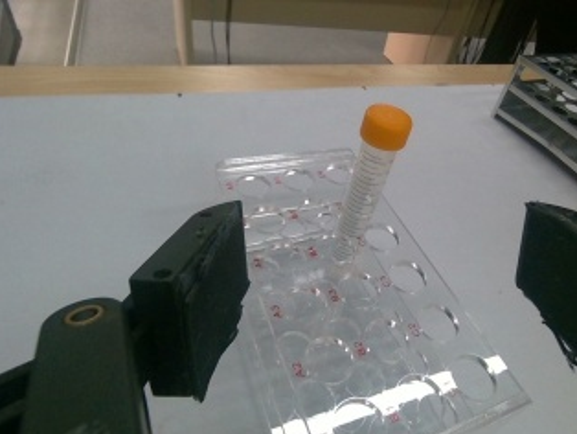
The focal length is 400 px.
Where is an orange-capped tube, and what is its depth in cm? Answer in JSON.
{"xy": [386, 125], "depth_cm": 16.4}
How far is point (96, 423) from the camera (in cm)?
4.4
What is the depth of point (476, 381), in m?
0.148
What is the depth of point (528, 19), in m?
1.373
